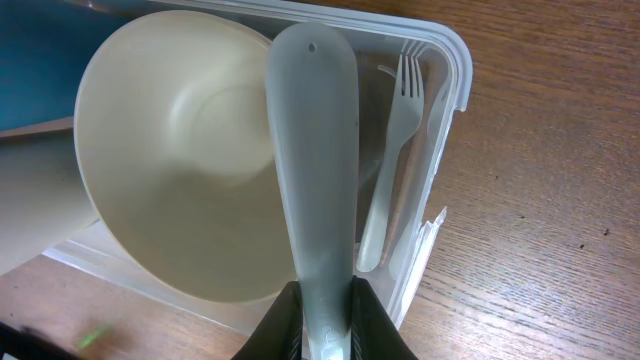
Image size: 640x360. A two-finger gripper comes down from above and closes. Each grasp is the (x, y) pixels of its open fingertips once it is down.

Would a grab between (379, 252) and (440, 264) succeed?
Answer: Yes

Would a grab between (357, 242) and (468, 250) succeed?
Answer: Yes

